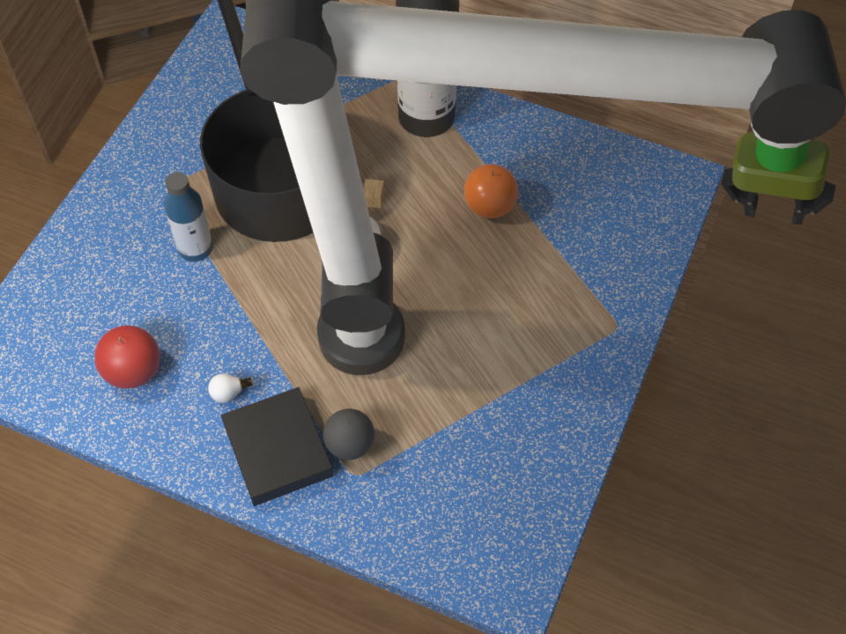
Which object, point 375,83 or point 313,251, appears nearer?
point 313,251

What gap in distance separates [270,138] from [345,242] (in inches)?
19.34

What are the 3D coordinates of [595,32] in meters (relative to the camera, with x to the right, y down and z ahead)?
(0.166, -0.274, 1.140)

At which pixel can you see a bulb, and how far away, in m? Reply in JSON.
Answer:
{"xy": [227, 387], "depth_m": 1.542}

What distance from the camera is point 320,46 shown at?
108.4 centimetres

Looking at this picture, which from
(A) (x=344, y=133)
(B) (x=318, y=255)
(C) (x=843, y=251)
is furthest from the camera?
(C) (x=843, y=251)

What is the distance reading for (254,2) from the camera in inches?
43.81

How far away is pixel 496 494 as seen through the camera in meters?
1.502

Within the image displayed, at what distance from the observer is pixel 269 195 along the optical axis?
5.272 ft

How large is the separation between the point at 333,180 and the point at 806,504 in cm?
141.2

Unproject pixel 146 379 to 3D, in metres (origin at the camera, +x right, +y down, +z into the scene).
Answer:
(-0.361, 0.081, 1.548)

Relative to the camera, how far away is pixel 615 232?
1716mm

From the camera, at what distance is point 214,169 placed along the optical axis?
1.738m

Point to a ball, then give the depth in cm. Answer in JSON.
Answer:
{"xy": [348, 434], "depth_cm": 147.6}

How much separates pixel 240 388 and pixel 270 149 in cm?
42.0

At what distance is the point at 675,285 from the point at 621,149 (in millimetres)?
253

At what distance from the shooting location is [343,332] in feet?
5.093

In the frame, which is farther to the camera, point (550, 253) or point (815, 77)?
point (550, 253)

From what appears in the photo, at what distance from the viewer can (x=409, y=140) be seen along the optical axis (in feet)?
5.923
